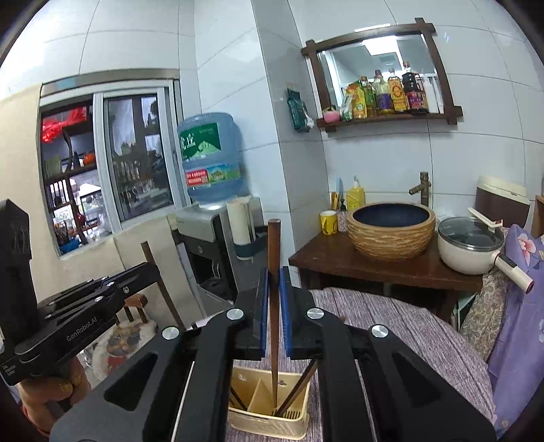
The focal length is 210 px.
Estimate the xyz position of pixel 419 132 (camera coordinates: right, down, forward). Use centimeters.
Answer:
(69.7, -41.4, 74.6)

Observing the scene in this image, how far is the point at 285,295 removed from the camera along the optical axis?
93 millimetres

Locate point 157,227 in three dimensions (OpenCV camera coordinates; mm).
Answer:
(-560, 41, 912)

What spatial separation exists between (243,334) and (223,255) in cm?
78.0

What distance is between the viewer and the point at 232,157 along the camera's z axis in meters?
0.857

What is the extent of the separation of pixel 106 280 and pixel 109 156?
924 mm

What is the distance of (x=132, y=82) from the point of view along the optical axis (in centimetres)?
69.7

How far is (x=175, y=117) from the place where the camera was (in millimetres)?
934

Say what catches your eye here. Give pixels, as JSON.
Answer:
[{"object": "basket", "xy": [268, 418]}]

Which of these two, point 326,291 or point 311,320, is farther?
point 326,291

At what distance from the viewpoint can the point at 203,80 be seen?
95.8cm

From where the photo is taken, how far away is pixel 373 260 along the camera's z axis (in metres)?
0.714

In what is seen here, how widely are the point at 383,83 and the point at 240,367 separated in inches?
43.76

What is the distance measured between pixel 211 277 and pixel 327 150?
0.947m

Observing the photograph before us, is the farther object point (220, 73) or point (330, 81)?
point (330, 81)

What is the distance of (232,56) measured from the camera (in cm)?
78.2

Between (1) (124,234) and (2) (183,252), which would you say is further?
(2) (183,252)

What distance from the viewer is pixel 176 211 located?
98.5 centimetres
